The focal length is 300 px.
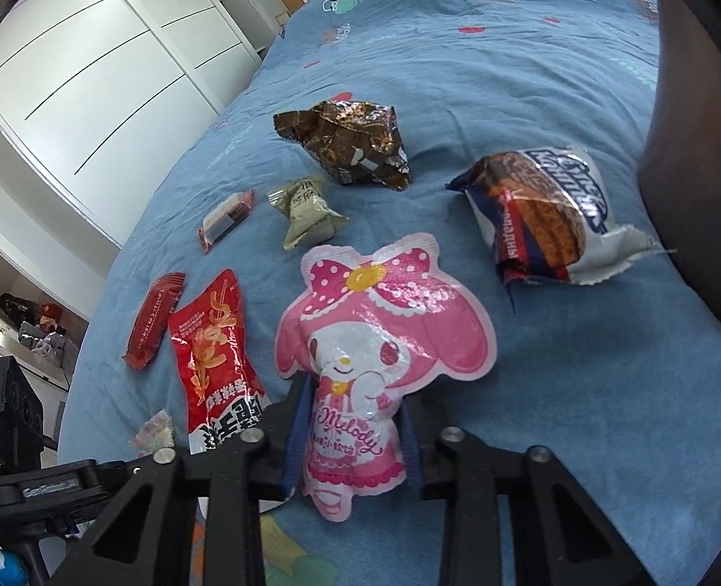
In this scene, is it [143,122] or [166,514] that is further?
[143,122]

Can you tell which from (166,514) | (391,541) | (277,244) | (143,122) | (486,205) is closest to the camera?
(166,514)

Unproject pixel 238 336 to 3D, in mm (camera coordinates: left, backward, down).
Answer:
(66, -151, 23)

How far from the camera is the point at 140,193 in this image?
73.6 cm

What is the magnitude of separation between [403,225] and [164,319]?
18.7 cm

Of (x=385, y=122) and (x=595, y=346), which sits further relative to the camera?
(x=385, y=122)

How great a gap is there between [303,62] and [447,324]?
806mm

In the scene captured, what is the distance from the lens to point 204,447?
0.396 feet

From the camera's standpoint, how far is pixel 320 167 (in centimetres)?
20.7

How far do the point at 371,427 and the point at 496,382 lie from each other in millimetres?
45

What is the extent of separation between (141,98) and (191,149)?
1.762ft

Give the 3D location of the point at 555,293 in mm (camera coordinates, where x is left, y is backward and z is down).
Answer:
(-74, -95, 0)

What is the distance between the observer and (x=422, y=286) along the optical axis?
0.380 feet

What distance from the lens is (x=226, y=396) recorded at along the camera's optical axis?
5.19 inches

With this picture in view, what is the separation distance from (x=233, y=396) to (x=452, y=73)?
304 mm

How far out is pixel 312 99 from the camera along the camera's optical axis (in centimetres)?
31.2

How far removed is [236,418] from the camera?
124 millimetres

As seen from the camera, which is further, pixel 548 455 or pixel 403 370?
pixel 403 370

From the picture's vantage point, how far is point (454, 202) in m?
0.139

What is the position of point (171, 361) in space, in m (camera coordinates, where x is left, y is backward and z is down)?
(0.128, -0.169, 0.046)

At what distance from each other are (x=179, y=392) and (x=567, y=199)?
0.217 metres

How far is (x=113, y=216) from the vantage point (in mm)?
651

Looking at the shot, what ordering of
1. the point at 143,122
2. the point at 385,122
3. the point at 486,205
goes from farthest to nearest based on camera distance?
the point at 143,122, the point at 385,122, the point at 486,205
